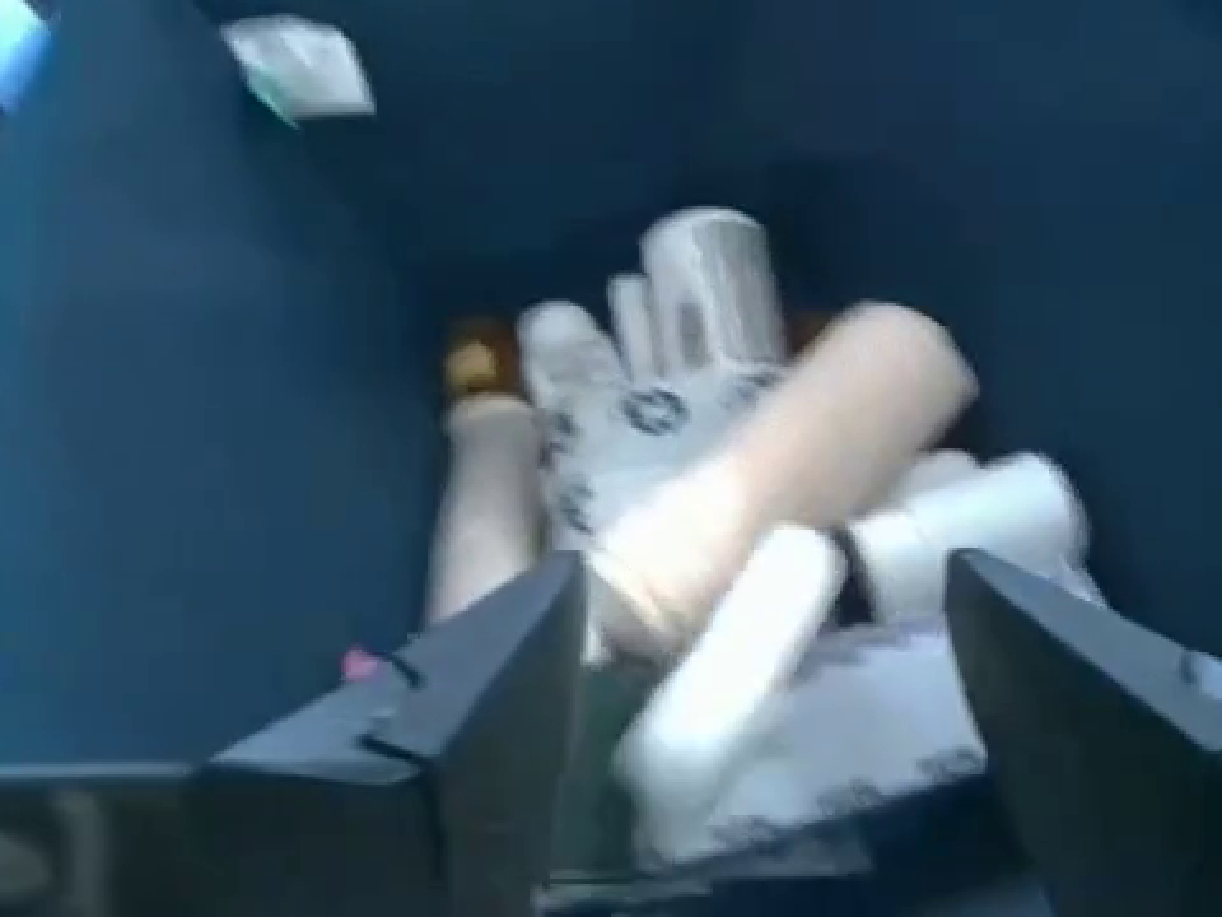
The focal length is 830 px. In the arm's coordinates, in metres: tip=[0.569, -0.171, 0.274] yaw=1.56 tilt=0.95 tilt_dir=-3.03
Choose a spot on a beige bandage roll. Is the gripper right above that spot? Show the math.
Beige bandage roll: at (790, 459)
Spot straight below the gripper: (836, 814)
Offset right in the image ≈ -0.006 m
Offset up in the image ≈ 0.108 m
Image right, in the arm's axes = (cos(yaw), sin(yaw)) = (cos(1.56), sin(1.56)) = (0.011, 1.000)
Image up, in the arm's axes = (-sin(yaw), cos(yaw)) = (-1.000, 0.011)
Move = offset right * image right + offset up * image up = -0.006 * (0.011, 1.000) + 0.108 * (-1.000, 0.011) = (-0.108, -0.005) m
Goal = tip + move = (0.569, -0.171) + (-0.108, -0.005) = (0.461, -0.176) m
Length of the move = sqrt((-0.108)^2 + (-0.005)^2) = 0.108 m
Lined up (within 0.02 m)? 0.108 >= 0.02, so no
